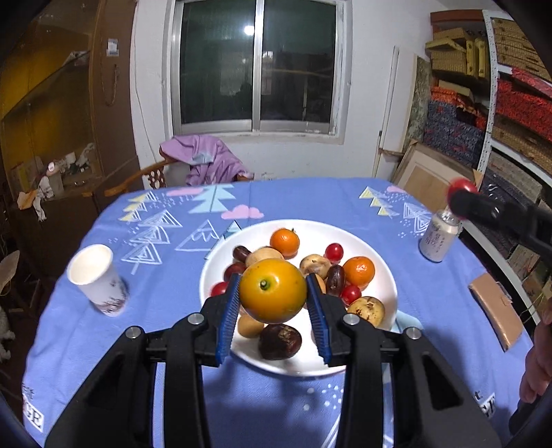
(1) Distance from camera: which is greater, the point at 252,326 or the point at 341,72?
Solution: the point at 341,72
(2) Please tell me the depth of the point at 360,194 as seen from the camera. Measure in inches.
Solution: 20.9 inches
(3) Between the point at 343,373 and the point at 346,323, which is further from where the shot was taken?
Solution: the point at 343,373
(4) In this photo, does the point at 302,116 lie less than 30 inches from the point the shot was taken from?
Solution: no
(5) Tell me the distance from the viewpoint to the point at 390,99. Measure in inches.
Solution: 43.1 inches
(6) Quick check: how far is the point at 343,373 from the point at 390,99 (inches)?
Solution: 61.4 inches
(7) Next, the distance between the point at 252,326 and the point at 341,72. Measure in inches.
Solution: 60.3 inches
